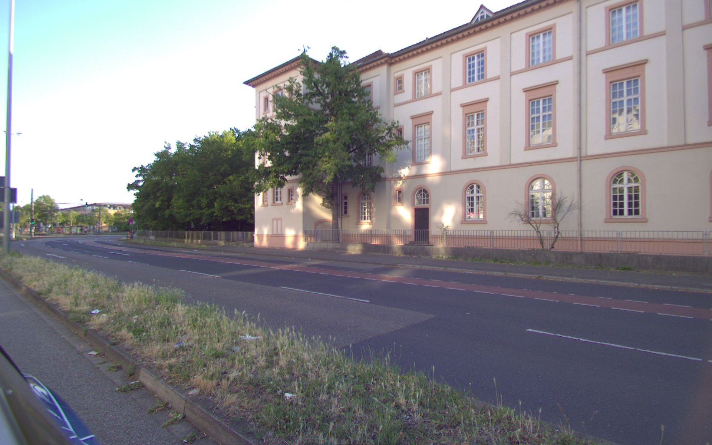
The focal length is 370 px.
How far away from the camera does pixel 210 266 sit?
1527cm

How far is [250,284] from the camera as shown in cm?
1011

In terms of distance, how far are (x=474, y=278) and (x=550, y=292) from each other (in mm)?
3033

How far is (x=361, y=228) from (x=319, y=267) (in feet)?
36.7

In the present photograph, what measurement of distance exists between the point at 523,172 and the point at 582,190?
2889 mm

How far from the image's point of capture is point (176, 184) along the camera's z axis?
35257 millimetres

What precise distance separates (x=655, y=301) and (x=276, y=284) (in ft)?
29.5

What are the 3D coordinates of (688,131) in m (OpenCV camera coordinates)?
(13.92, -3.58, 15.24)

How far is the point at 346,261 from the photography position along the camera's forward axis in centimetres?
1818

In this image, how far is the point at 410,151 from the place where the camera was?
24.4 meters

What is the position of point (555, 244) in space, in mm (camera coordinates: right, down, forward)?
(10160, 1143, 18351)

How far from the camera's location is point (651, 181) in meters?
15.9

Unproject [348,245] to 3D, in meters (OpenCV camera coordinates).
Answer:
(-0.11, 1.44, 22.30)

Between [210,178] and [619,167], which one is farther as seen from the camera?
[210,178]

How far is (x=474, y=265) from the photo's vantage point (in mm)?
15371

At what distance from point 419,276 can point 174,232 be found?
128 feet

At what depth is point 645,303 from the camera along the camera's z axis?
773 centimetres

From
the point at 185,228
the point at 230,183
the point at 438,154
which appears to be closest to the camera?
the point at 438,154

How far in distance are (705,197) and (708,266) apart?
4.77 meters

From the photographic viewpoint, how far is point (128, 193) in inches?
1772

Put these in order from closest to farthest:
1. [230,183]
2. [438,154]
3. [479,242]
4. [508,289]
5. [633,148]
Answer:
[508,289] → [633,148] → [479,242] → [438,154] → [230,183]

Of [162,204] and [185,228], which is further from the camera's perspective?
[185,228]

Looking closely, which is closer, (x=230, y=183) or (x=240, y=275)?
(x=240, y=275)
